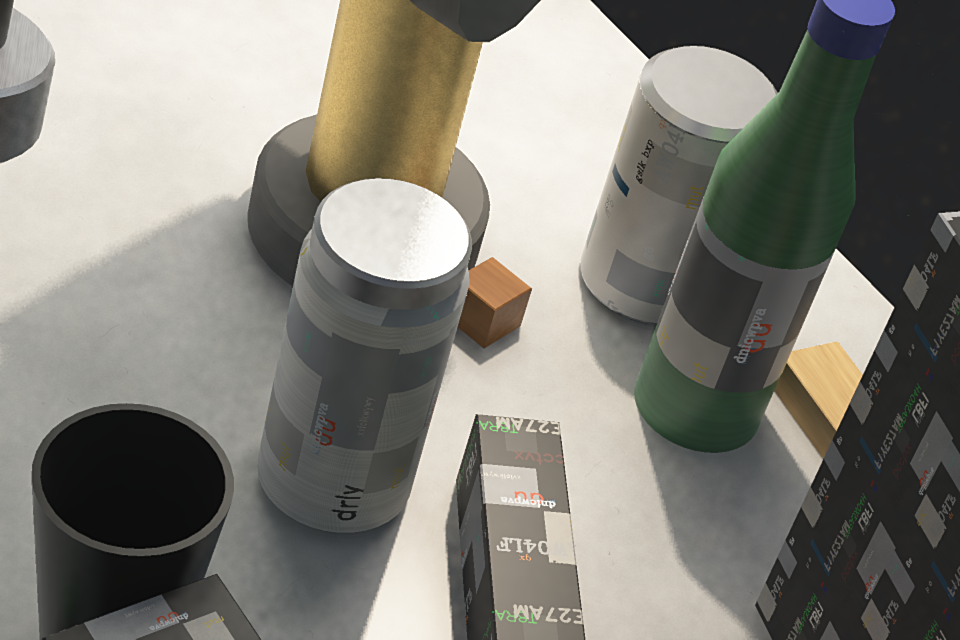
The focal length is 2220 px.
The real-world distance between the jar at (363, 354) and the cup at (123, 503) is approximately 4.2 inches.
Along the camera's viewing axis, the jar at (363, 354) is 33.2 inches out.
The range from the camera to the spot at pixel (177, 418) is 31.7 inches.
